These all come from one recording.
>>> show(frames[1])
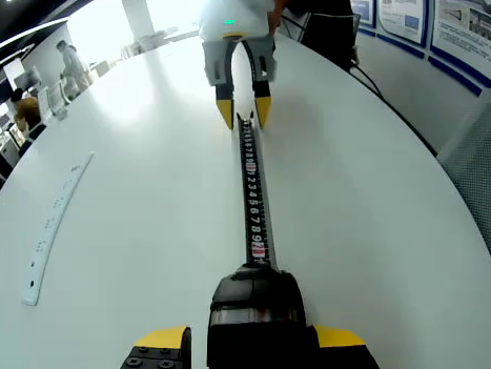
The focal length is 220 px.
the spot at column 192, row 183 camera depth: 0.253 m
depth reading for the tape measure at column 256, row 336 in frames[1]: 0.065 m
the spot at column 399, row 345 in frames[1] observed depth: 0.107 m
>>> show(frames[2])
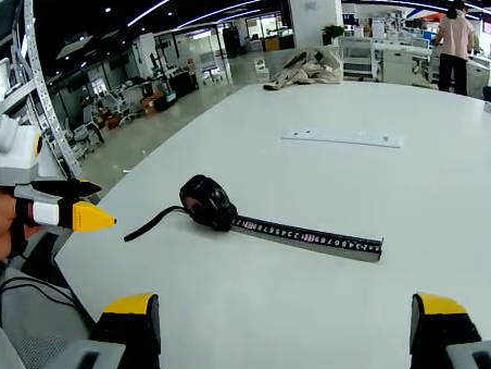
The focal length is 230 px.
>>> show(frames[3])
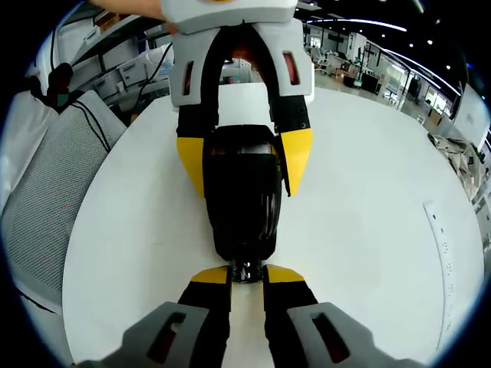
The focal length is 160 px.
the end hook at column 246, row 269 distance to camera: 0.104 m
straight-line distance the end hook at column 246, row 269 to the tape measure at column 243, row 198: 0.056 m
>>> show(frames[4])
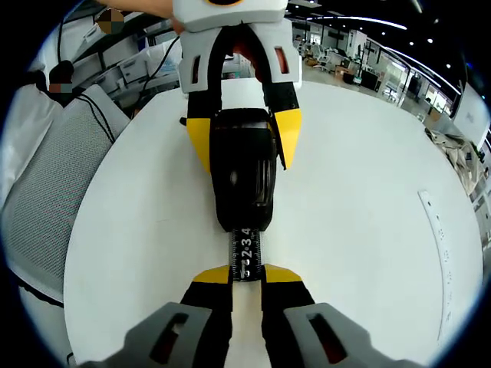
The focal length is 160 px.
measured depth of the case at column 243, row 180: 0.097 m
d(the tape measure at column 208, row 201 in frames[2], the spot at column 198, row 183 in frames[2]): 0.034 m
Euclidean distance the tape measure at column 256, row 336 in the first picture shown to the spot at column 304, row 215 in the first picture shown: 0.150 m
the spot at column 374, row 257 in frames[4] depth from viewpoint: 0.118 m
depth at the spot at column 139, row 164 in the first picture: 0.298 m
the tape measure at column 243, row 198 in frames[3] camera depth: 0.080 m
